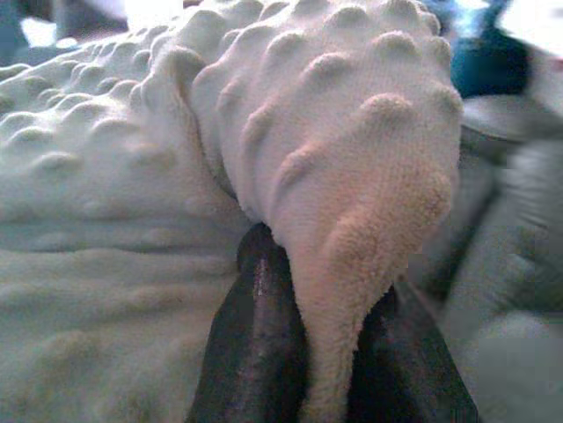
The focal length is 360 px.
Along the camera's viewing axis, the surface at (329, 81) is 72 mm out.
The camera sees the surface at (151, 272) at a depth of 92 mm.
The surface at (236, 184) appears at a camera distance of 88 mm.
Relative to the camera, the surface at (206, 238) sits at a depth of 98 mm.
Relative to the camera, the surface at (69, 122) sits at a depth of 108 mm.
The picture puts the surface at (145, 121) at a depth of 106 mm.
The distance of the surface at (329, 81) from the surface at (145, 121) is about 60 mm.
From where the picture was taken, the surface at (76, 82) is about 141 mm away.
